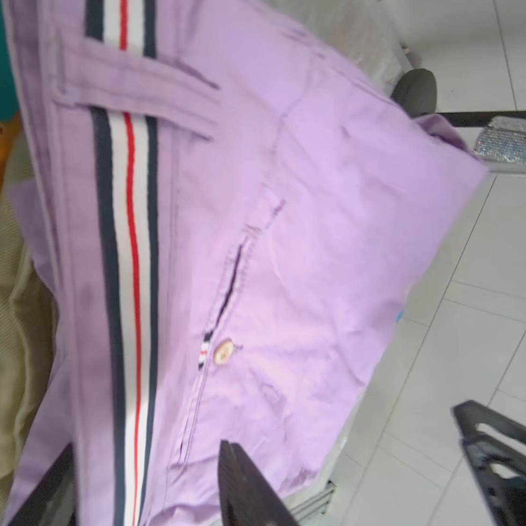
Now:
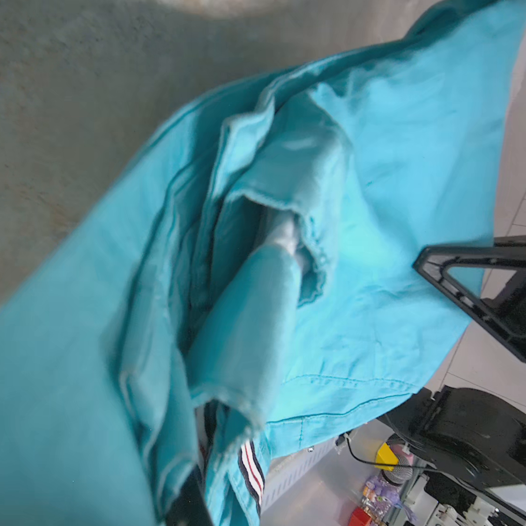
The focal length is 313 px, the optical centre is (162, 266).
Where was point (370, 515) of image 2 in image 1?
out of view
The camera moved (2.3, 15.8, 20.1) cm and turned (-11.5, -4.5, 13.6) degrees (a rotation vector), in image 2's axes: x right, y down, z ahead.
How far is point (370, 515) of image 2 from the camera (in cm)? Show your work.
Same point in image 1: out of view, so can't triangulate
Depth by eye ≈ 66.3 cm
